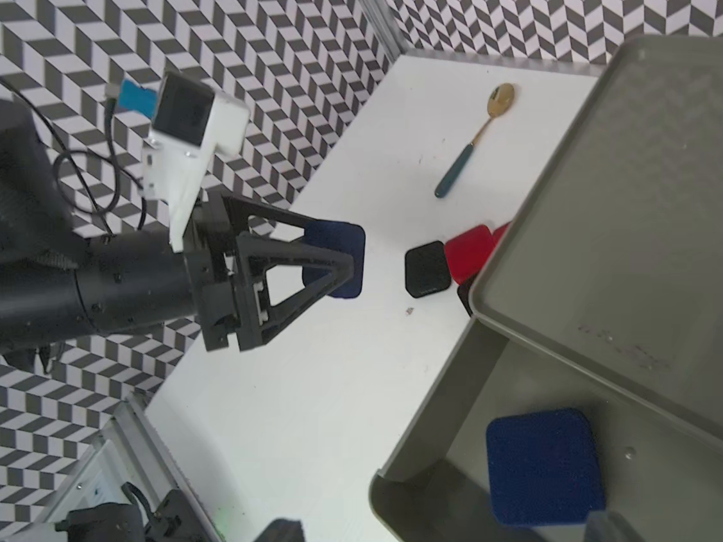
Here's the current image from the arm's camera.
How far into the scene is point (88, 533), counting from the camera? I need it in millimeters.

414 millimeters

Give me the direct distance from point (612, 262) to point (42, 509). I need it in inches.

33 inches

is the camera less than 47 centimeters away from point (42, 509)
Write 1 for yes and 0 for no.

0

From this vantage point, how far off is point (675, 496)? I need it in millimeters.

193 millimeters

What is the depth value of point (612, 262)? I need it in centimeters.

20 centimeters

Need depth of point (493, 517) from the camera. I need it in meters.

0.23 meters

